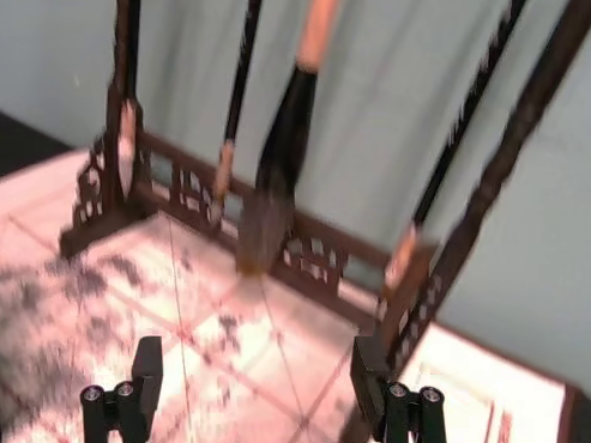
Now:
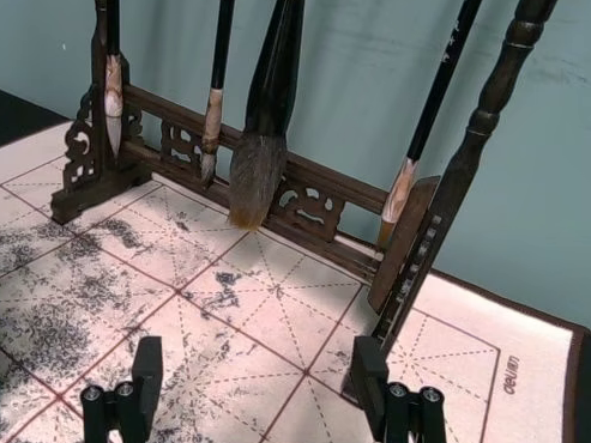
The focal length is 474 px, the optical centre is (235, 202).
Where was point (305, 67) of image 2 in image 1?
[313, 118]
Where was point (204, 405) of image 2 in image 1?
out of view
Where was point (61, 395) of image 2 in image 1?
out of view
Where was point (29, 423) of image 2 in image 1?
out of view
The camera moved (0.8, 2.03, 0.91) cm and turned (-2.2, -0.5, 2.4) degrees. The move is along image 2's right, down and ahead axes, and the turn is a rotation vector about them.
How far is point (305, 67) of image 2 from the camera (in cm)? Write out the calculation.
Match in image 1: (313, 118)
Lens distortion: small
With the camera's turn undone = (313, 118) rotated by (2.2, 0.5, -2.4) degrees = (314, 96)
Parallax in y = 96 − 67 = 29 px
Pixels from centre = 96 − 202 = -106 px
Depth = (focal length × move down − pixels from centre × move ahead) / parallax = (474 × 2.03 − (-106) × 0.91) / 29 = (962.22 − (-96.46)) / 29 = 1058.68 / 29 = 36.5 cm
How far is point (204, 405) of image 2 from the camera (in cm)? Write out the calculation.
Match in image 1: out of view, so can't triangulate
Depth ≈ 25.3 cm
